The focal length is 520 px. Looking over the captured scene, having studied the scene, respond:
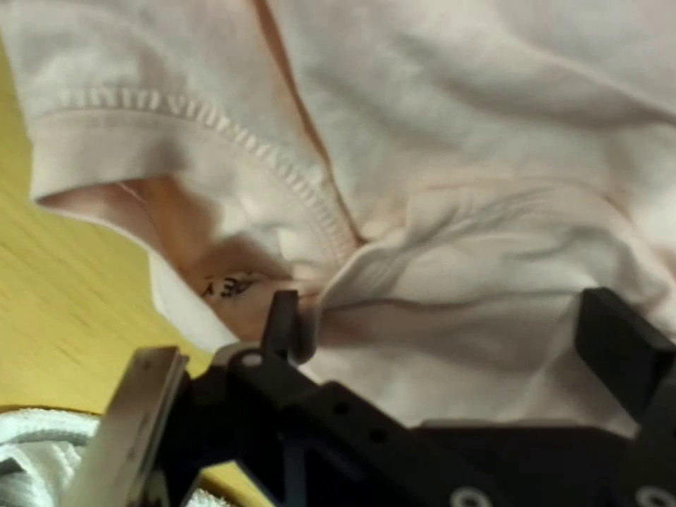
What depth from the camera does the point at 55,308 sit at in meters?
0.215

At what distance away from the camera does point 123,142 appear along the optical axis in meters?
0.143

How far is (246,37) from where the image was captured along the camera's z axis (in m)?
0.135

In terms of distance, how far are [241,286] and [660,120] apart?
0.132 metres

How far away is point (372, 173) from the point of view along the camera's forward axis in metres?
0.153

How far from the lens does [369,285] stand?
165 millimetres

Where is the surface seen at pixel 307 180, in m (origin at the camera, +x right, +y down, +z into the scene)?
(-0.009, -0.021, 0.152)

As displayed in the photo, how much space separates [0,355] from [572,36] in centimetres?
26.0

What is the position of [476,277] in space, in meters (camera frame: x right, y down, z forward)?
(0.043, 0.007, 0.159)

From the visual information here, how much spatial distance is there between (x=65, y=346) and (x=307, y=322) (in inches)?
5.30

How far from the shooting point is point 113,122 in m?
0.141

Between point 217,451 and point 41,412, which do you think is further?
point 41,412

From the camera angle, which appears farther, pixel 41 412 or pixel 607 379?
pixel 41 412

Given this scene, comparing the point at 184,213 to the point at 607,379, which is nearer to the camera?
the point at 607,379

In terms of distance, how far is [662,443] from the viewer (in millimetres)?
80

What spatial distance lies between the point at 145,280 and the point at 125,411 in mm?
109

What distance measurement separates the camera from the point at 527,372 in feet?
0.565
